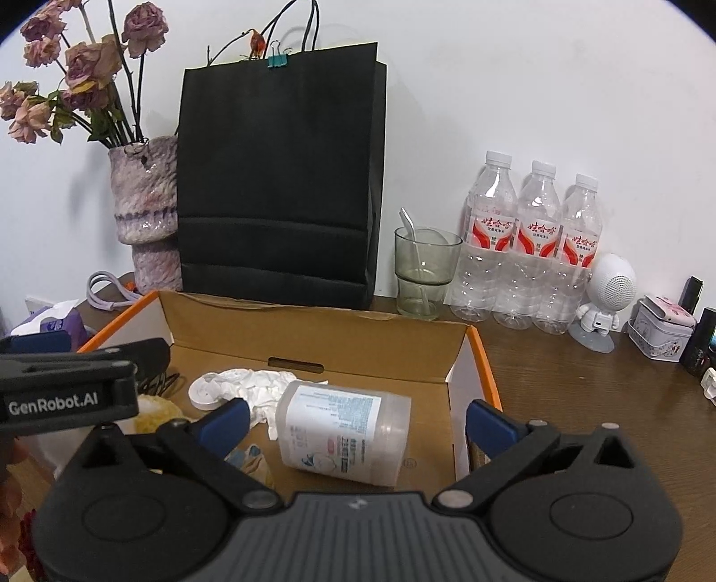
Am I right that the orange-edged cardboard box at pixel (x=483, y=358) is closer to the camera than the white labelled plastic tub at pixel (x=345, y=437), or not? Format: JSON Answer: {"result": false}
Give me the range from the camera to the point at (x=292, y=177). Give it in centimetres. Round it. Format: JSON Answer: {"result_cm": 33}
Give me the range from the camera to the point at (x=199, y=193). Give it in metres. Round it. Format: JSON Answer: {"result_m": 0.36}
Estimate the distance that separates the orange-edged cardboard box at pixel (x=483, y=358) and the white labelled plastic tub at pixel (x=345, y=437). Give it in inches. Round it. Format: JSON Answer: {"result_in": 5}
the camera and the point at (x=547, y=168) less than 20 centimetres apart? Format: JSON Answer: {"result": false}
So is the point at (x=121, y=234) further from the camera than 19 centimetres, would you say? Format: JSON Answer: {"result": true}
